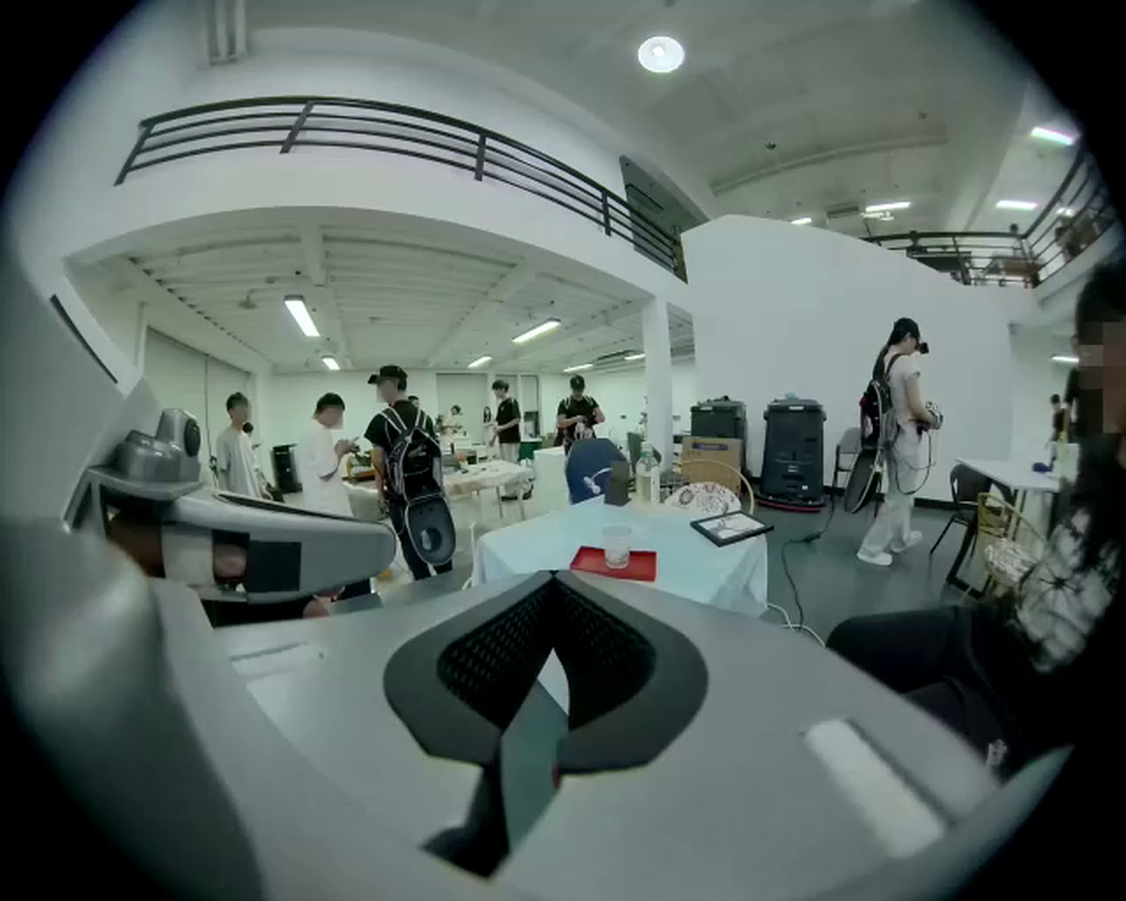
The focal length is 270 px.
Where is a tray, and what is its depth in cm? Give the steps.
Pixel: (590, 565)
Edge pixels: (572, 560), (657, 567)
Apparent size = sqrt((657 - 572)^2 + (567 - 560)^2) = 85 px
Physical size: about 20.1 cm
Distance = focal length * physical size / apparent size = 270 * 20.1 / 85 = 63.8 cm
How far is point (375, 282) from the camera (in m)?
2.265
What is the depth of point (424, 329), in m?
3.953
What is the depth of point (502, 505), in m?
3.644
